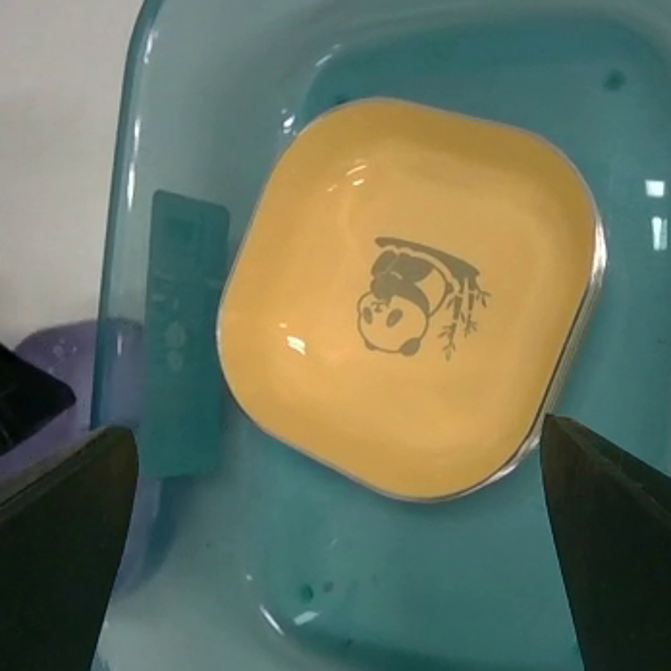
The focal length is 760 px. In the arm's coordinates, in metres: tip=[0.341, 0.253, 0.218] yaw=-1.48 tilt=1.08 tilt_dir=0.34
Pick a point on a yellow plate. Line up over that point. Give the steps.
Yellow plate: pixel (413, 282)
Where the gripper would land: (511, 446)
Error right in the picture ≈ -0.046 m
Error up in the picture ≈ 0.070 m
Picture right, in the arm's axes = (cos(yaw), sin(yaw)) = (cos(-1.48), sin(-1.48)) = (0.091, -0.996)
Picture up, in the arm's axes = (-sin(yaw), cos(yaw)) = (0.996, 0.091)
Move = error right * picture right + error up * picture up = -0.046 * (0.091, -0.996) + 0.070 * (0.996, 0.091) = (0.066, 0.052) m
Target = tip + move = (0.341, 0.253) + (0.066, 0.052) = (0.407, 0.305) m
Length of the move = sqrt(0.066^2 + 0.052^2) = 0.084 m
Lined up before moving (within 0.02 m)? 0.084 >= 0.02, so no
